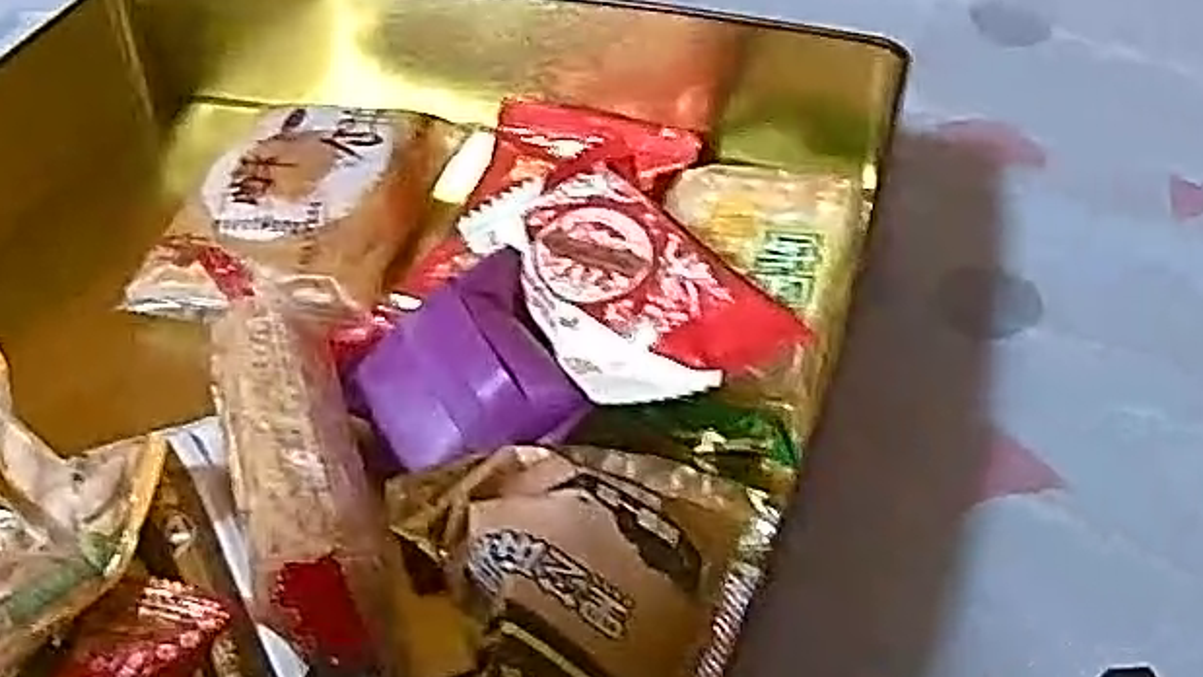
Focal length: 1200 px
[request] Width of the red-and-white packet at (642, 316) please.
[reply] ~4.2 cm
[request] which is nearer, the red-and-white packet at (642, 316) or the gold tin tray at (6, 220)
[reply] the red-and-white packet
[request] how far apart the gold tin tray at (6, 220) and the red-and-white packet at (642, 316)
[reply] ~23.7 cm
